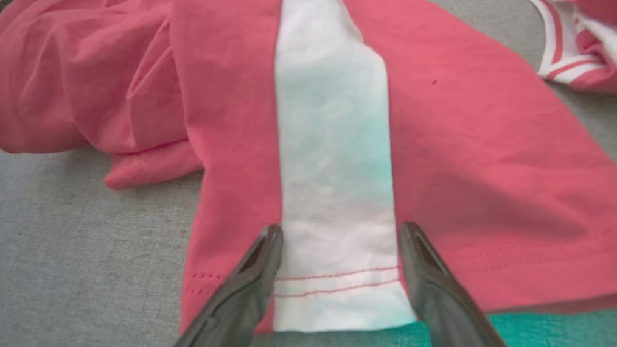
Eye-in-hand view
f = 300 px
### Camera-to-surface at column 560, row 50 range? Roughly is fine.
13 cm

### In terms of distance from the camera, by what margin does the surface at column 14, row 223 exceed the surface at column 291, row 55? Roughly is fine.
4 cm

### which one closer to camera, the surface at column 194, row 181 or the surface at column 185, row 39?
the surface at column 185, row 39

### How far away from the viewer does the surface at column 529, row 89 sit? Roughly is fine.
11 cm

### What distance separates the surface at column 14, row 223 from the surface at column 194, row 181? Roughly is fine.
9 cm

### depth of the surface at column 41, row 128
Roughly is fine.
14 cm

### Please give distance of the surface at column 185, row 39 from the surface at column 41, row 128. Roughly is fine.
8 cm

